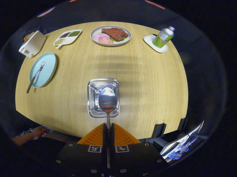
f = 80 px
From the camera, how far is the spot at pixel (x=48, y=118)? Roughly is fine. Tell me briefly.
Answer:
It's 24 centimeters away.
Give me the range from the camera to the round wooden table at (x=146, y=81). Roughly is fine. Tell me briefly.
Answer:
That's 30 centimeters.
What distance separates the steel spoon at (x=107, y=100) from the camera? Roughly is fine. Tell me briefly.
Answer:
Maybe 15 centimeters.
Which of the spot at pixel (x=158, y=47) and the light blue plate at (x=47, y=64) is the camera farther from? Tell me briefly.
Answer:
The spot at pixel (x=158, y=47) is the more distant one.
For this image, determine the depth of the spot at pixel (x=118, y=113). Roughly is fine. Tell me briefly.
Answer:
The depth is 27 centimeters.
